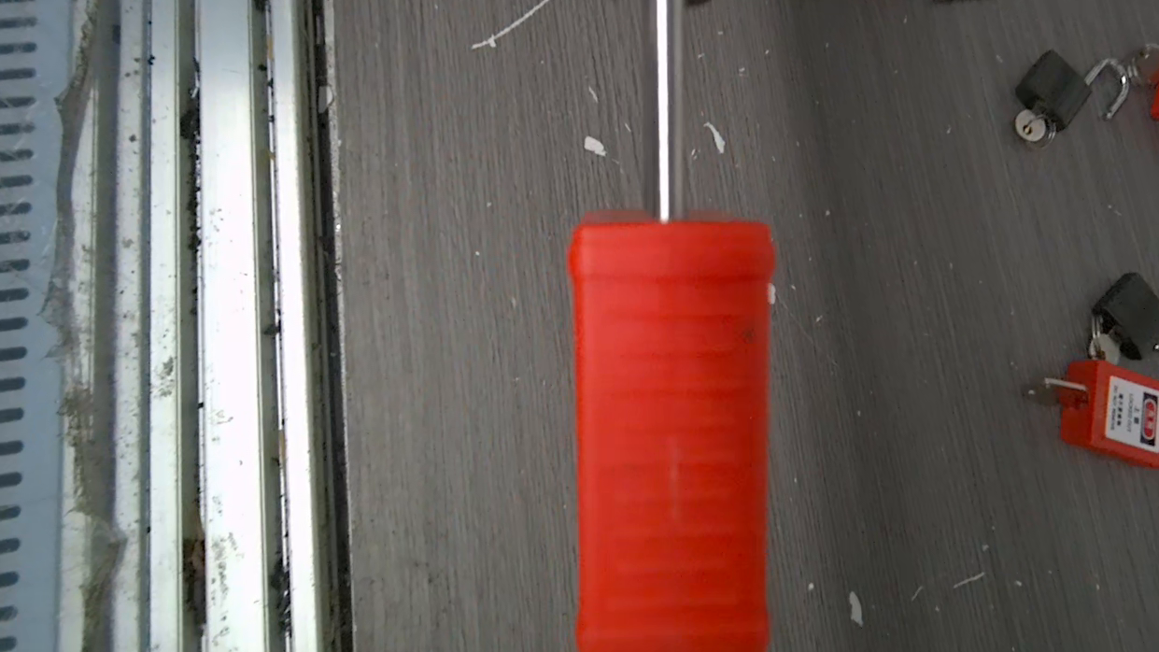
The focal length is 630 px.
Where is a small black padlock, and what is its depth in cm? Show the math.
Position in the image: (1130, 310)
Opposite edges: (1110, 287), (1157, 344)
Apparent span = √((1157 - 1110)² + (344 - 287)²) = 74 px
Actual span ≈ 3.6 cm
Depth = focal length × actual span / apparent span = 630 × 3.6 / 74 = 30.6 cm
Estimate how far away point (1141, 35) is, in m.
0.367
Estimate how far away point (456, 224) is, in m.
0.285
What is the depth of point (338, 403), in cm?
27.2
